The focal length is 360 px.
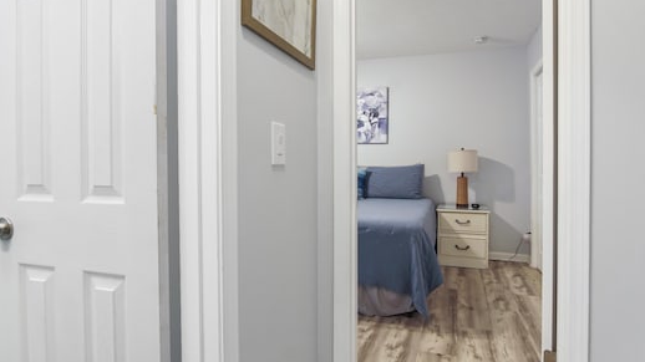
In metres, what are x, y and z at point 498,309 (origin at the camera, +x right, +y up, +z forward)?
(1.34, -0.97, 2.74)

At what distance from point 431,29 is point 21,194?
346cm

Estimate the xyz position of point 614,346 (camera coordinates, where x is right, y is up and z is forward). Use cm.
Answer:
(91, -51, 111)

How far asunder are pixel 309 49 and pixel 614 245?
1138 mm

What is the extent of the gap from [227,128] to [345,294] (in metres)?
0.80

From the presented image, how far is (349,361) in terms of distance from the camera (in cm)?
133

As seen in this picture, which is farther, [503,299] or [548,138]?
[503,299]

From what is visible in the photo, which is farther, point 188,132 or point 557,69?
point 557,69

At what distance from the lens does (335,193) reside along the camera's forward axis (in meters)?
1.32

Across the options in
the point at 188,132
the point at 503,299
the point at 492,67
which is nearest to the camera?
the point at 188,132

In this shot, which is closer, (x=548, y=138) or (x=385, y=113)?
(x=548, y=138)

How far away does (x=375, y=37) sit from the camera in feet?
12.3

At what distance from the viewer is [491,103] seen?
4.11m

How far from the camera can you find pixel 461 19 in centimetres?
322

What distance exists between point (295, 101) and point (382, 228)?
1587 mm

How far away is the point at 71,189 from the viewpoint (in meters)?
0.93

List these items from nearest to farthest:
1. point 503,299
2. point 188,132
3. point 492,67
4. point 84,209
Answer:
point 188,132
point 84,209
point 503,299
point 492,67

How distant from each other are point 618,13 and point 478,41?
2997 mm

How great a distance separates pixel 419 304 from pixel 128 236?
2044mm

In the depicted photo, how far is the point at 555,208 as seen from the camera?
122 cm

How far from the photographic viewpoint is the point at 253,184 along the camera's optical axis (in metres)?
0.88

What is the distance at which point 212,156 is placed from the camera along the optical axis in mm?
753

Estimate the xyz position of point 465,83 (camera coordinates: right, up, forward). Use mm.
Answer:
(1690, 1152, 4198)
